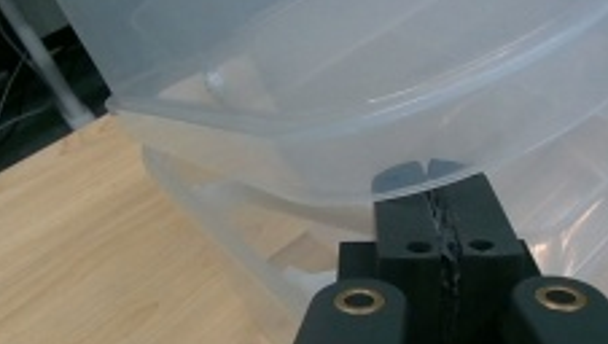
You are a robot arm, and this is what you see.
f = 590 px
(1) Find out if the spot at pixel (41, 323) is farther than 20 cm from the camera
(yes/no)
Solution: Yes.
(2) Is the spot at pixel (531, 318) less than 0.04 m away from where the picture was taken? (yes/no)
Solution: No.
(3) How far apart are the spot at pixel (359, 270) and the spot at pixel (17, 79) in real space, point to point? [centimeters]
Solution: 200.8 cm.
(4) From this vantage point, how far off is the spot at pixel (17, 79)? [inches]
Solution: 74.5 in.
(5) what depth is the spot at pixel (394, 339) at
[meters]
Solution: 0.069 m.
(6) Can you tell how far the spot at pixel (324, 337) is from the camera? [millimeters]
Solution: 71 mm.
